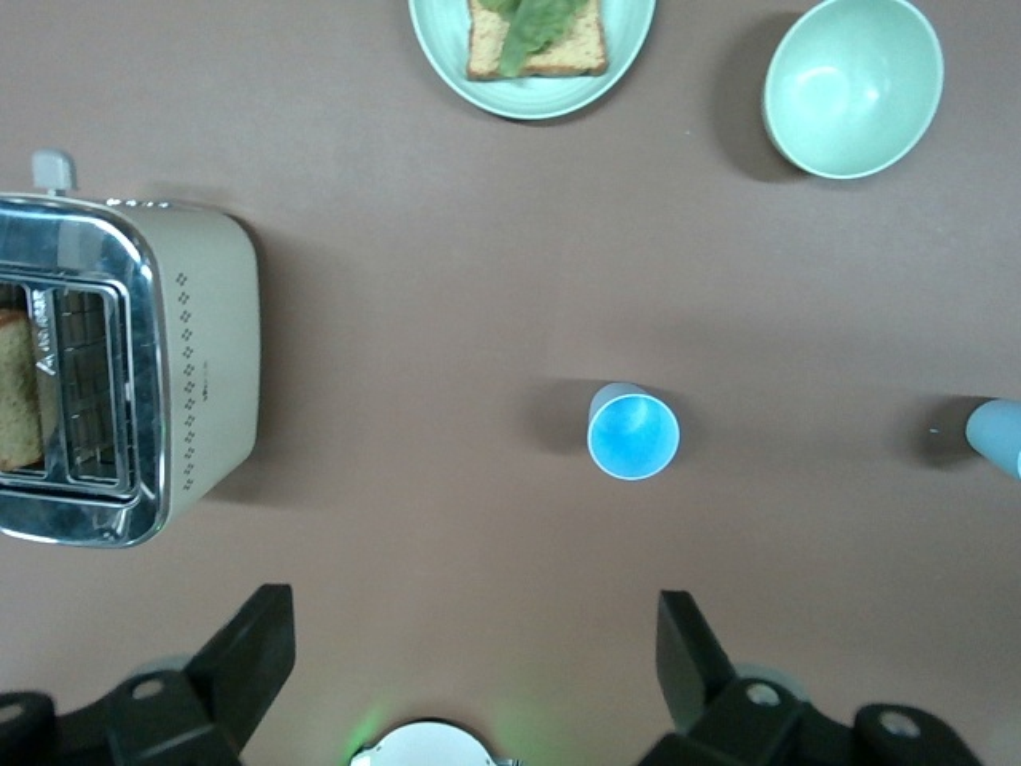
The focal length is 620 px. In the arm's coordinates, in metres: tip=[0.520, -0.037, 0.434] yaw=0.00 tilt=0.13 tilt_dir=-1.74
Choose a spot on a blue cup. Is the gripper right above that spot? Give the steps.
Blue cup: at (632, 430)
Spot straight below the gripper: (514, 354)
Offset right in the picture ≈ 0.111 m
Offset up in the picture ≈ -0.071 m
Picture right, in the arm's axes = (cos(yaw), sin(yaw)) = (cos(0.00), sin(0.00)) = (1.000, 0.000)
Picture up, in the arm's axes = (-sin(yaw), cos(yaw)) = (0.000, 1.000)
Move = offset right × picture right + offset up × picture up = 0.111 × (1.000, 0.000) + (-0.071) × (0.000, 1.000) = (0.111, -0.071) m
Target = tip + move = (0.520, -0.037) + (0.111, -0.071) = (0.631, -0.108) m
Length of the move = √(0.111² + (-0.071)²) = 0.132 m
Lined up (within 0.02 m)? 0.132 ≥ 0.02, so no
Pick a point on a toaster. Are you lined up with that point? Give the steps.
Toaster: at (136, 291)
Spot straight below the gripper: (514, 354)
Offset right in the picture ≈ -0.244 m
Offset up in the picture ≈ 0.077 m
Picture right, in the arm's axes = (cos(yaw), sin(yaw)) = (cos(0.00), sin(0.00)) = (1.000, 0.000)
Picture up, in the arm's axes = (-sin(yaw), cos(yaw)) = (0.000, 1.000)
Move = offset right × picture right + offset up × picture up = -0.244 × (1.000, 0.000) + 0.077 × (0.000, 1.000) = (-0.244, 0.077) m
Target = tip + move = (0.520, -0.037) + (-0.244, 0.077) = (0.276, 0.040) m
Length of the move = √((-0.244)² + 0.077²) = 0.256 m
Lined up (within 0.02 m)? 0.256 ≥ 0.02, so no
